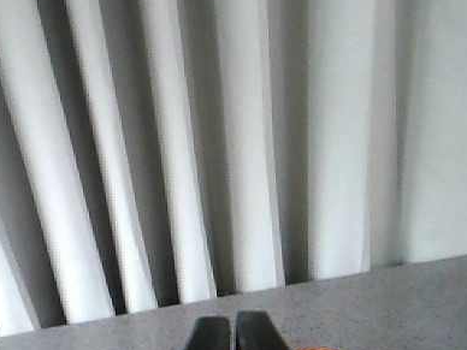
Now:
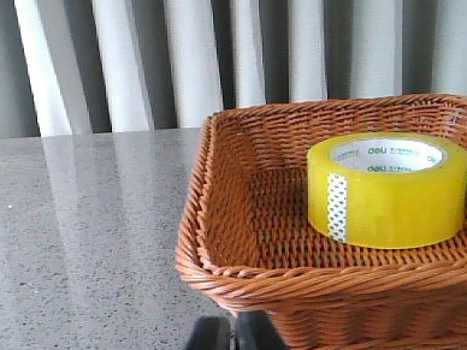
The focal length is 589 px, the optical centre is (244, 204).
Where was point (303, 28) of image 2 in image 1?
[185, 226]
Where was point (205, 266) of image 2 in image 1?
out of view
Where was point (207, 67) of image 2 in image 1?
[91, 270]
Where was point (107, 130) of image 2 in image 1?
out of view
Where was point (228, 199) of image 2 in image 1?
out of view
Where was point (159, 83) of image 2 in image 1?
[41, 283]
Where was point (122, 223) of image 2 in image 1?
out of view
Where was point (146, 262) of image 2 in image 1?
out of view
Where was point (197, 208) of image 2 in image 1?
out of view
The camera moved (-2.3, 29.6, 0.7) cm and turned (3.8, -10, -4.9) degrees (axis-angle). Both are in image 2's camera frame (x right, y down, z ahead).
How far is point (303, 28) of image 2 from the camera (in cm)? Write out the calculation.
Match in image 1: (185, 226)
Lens distortion: small
Corrected for the turn = (185, 226) rotated by (-3.8, 10, 4.9) degrees = (285, 264)
Parallax in y = 264 - 28 = 236 px
Pixels from centre = 264 - 204 = 60 px
Depth = (focal length × move down - pixels from centre × move ahead) / parallax = (589 × 29.6 - 60 × 0.7) / 236 = (17434.4 - 42) / 236 = 17392.4 / 236 = 73.7 cm
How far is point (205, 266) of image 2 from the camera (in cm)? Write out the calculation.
Match in image 1: out of view, so can't triangulate
Depth ≈ 28.9 cm
